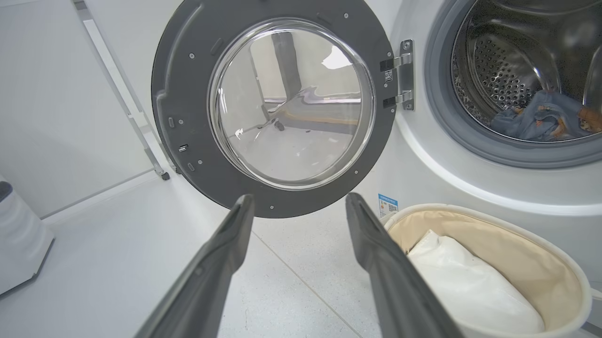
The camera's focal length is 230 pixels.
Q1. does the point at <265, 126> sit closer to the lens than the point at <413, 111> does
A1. Yes.

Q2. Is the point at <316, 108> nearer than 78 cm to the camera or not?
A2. Yes.

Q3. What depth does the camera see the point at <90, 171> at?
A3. 138.2 cm.

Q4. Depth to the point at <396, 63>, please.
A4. 45.1 cm.

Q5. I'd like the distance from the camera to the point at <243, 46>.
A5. 37.1 cm.

